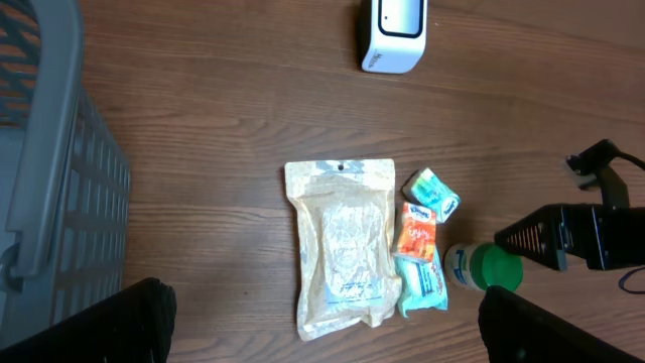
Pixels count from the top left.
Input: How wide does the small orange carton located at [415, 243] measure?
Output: 5 centimeters
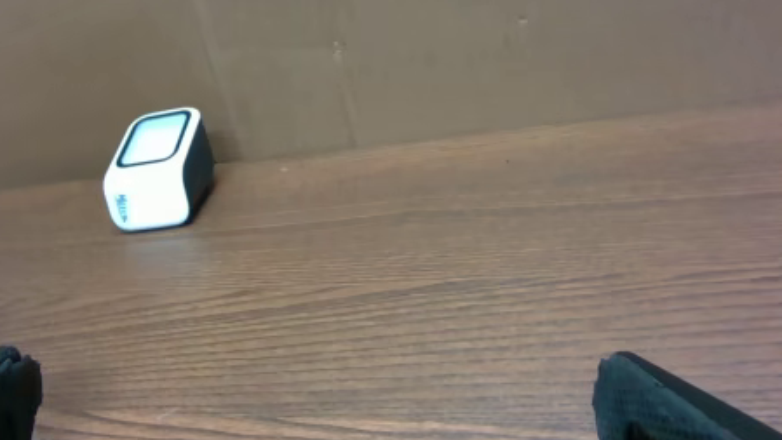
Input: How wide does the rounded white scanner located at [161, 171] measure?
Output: 12 centimeters
